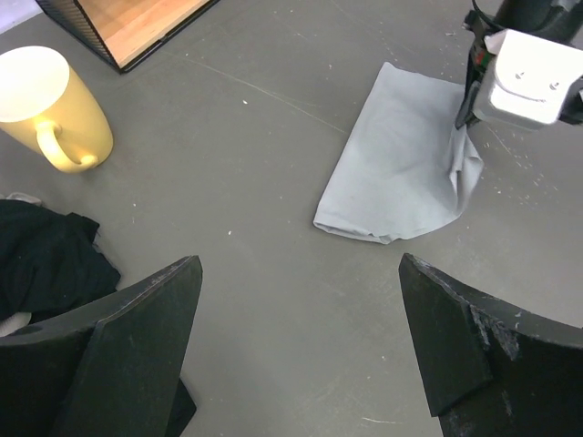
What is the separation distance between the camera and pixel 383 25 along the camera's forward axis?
1.483 feet

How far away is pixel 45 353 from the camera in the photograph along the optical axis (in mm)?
60

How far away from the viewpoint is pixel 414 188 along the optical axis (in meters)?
0.369

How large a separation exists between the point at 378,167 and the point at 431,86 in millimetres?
129

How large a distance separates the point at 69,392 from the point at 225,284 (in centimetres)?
27.3

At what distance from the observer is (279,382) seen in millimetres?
306

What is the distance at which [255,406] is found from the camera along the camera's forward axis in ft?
0.984

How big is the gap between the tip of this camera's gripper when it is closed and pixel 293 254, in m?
0.198

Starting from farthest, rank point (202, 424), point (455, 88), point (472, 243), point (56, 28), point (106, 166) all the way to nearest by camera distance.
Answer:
point (56, 28)
point (455, 88)
point (106, 166)
point (472, 243)
point (202, 424)

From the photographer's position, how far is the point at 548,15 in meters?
0.236

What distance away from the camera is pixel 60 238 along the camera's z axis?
1.015 feet

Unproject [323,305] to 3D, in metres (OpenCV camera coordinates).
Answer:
(0.026, 0.080, 0.329)

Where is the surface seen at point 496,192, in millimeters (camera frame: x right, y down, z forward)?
(208, -28, 366)

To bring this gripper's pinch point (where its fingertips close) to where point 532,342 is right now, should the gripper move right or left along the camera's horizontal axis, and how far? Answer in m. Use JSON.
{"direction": "right", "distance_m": 0.042}

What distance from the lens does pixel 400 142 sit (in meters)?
0.388

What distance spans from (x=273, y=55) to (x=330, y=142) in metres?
0.143

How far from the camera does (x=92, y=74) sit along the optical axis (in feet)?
1.417

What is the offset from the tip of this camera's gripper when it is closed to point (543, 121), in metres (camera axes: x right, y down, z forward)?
(0.139, -0.075, 0.050)

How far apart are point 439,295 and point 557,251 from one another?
31.8 cm

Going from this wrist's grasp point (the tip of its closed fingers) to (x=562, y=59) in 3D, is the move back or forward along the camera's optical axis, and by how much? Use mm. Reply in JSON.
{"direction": "forward", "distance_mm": 47}

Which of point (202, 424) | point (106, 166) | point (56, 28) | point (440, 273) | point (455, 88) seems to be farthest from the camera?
point (56, 28)

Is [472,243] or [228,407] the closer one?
[228,407]

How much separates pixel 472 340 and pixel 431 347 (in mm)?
29

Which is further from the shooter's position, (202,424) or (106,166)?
(106,166)

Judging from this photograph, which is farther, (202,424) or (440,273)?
(202,424)

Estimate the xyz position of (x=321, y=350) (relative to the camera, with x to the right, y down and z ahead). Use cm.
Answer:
(2.2, 11.6, 31.5)

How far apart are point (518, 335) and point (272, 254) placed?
0.941ft
